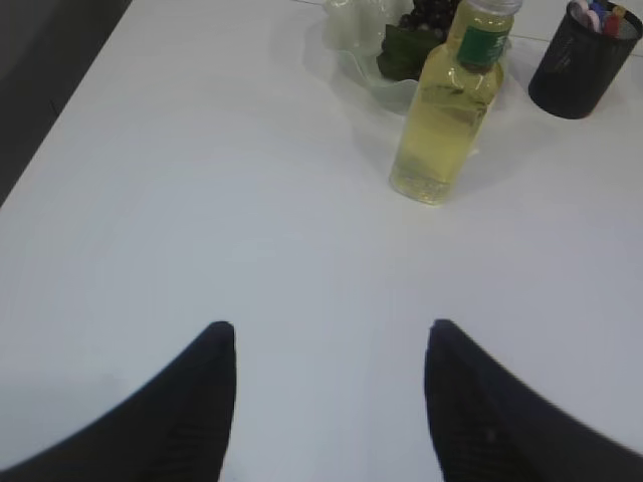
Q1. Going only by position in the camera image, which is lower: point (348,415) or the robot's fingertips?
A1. point (348,415)

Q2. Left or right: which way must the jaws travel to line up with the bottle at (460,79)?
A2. right

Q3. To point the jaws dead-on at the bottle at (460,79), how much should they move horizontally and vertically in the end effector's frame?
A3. right: 3.9in and up: 1.6in

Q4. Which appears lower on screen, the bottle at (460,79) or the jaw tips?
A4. the jaw tips

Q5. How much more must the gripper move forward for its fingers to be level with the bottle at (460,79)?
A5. ~11.3in

